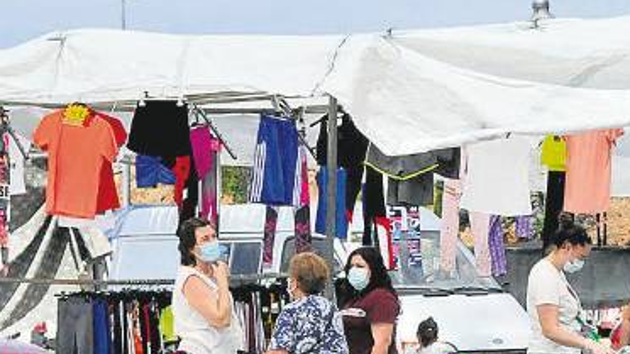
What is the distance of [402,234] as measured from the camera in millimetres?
19076

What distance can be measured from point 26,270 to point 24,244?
23 centimetres

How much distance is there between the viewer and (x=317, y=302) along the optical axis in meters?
12.6

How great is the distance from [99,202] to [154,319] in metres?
1.05

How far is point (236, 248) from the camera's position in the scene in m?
20.5

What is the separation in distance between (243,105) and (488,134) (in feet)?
16.2

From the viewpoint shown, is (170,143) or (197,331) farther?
(170,143)

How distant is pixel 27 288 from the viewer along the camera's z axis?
18533 mm

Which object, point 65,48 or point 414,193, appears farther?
point 414,193

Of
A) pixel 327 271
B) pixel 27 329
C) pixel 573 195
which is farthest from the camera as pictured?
pixel 27 329

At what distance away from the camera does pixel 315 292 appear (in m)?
12.7

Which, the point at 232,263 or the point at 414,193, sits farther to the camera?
the point at 232,263

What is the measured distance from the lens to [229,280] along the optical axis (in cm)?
1516

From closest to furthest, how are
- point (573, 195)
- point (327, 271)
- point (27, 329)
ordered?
1. point (327, 271)
2. point (573, 195)
3. point (27, 329)

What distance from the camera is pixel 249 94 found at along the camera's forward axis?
15212mm

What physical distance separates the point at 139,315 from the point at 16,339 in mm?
5349

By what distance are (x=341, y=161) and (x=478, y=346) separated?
4.08 meters

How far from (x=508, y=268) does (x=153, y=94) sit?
1115cm

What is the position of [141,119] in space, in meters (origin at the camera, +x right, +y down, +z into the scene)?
(-1.20, -0.40, 16.09)

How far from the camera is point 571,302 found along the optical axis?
13600 mm

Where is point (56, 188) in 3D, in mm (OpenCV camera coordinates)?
(-1795, 83, 16224)

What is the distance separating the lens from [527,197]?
1588cm

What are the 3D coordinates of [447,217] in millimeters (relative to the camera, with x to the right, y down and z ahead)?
(1039, 318, 18093)
